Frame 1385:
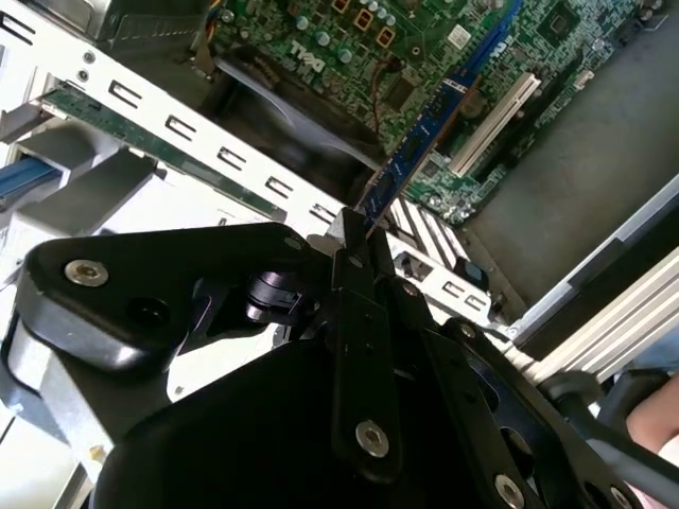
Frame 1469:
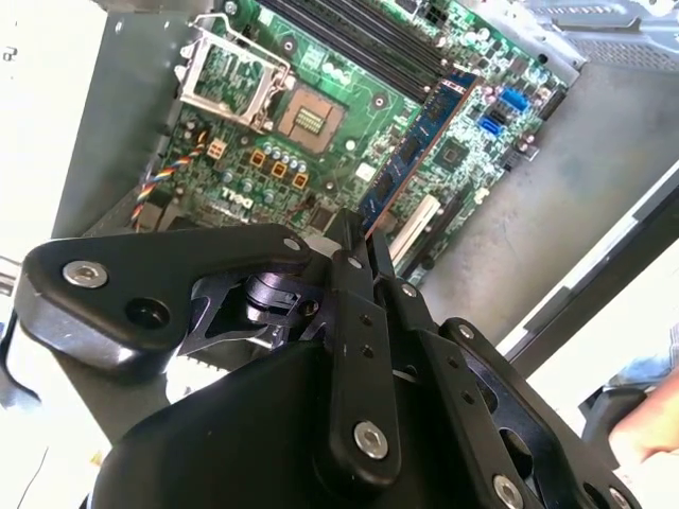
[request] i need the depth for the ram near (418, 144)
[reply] About 5.7 inches
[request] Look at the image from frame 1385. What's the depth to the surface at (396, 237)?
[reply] About 7.5 inches
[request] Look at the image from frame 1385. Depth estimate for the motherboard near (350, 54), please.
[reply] About 11.4 inches
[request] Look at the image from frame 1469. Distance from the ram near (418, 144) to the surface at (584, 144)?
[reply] About 7.7 inches
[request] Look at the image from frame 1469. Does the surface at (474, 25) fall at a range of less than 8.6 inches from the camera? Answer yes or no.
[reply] No
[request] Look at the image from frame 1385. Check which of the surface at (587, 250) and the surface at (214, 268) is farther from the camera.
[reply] The surface at (587, 250)
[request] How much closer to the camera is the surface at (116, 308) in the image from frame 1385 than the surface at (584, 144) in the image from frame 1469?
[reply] 8.3 inches
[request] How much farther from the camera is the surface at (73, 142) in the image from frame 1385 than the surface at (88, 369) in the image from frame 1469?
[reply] 9.9 inches
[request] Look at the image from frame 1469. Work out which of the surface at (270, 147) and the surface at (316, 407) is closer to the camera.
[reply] The surface at (316, 407)
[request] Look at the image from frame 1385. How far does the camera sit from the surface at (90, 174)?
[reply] About 11.0 inches
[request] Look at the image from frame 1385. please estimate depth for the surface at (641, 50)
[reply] About 11.1 inches
